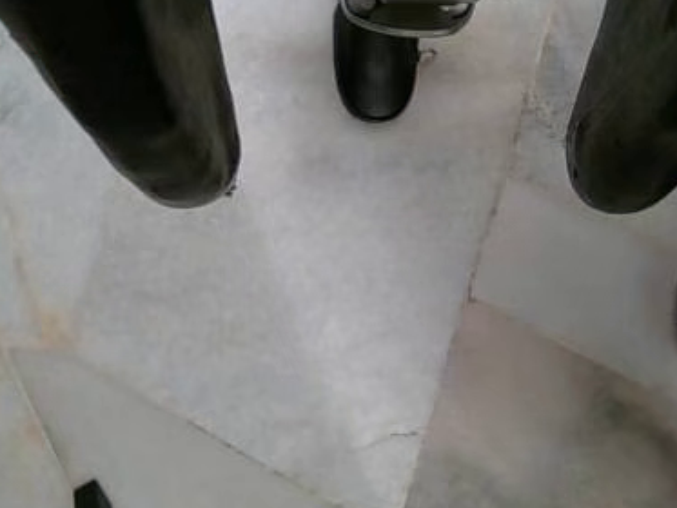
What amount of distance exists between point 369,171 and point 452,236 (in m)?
0.089

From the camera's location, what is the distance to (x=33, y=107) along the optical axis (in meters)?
0.636

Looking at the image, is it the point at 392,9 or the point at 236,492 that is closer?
the point at 392,9

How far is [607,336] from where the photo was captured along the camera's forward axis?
23.75 inches

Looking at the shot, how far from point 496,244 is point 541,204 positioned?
5.1 cm

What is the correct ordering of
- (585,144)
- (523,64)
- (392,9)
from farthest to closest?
(523,64)
(392,9)
(585,144)

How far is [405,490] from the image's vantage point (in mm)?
613

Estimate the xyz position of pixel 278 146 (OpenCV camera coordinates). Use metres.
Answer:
(-0.049, -0.091, 0.610)

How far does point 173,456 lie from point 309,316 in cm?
16.5

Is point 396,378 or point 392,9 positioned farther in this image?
point 396,378

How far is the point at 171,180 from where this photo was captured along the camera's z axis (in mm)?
92

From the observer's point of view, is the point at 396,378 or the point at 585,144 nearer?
the point at 585,144

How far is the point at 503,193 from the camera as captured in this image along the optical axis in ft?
1.967

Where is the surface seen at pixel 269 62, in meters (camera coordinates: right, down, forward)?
(-0.056, -0.159, 0.605)

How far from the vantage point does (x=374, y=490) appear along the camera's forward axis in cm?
61.4

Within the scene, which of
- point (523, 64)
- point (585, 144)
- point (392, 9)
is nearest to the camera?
point (585, 144)

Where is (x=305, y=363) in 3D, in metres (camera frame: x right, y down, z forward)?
(-0.026, 0.092, 0.615)

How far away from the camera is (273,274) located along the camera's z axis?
61.7 centimetres

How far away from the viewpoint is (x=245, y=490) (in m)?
0.620

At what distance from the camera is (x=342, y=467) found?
2.017ft

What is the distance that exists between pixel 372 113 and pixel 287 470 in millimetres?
307

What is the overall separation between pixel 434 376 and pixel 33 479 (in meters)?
0.353

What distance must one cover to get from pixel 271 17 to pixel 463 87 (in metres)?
0.170
